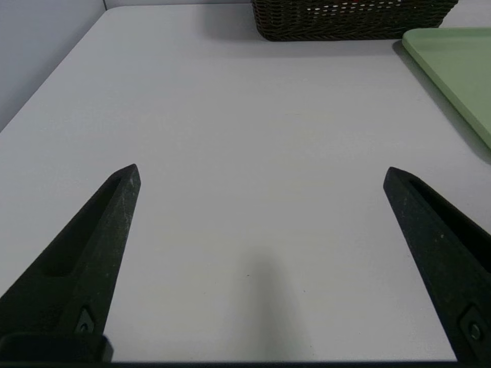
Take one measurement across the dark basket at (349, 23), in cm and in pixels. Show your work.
Actual span: about 24.0 cm
Edge pixels: (255, 20), (442, 20)
Span in the image = 442 - 255 = 187 px
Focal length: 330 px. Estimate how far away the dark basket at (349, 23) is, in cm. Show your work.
Distance = focal length * actual span / span in the image = 330 * 24.0 / 187 = 42.4 cm
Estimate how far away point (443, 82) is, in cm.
32.6
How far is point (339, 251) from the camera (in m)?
0.20
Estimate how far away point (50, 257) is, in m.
0.08
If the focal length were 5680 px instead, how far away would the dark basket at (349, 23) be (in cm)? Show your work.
Distance = focal length * actual span / span in the image = 5680 * 24.0 / 187 = 729.0 cm
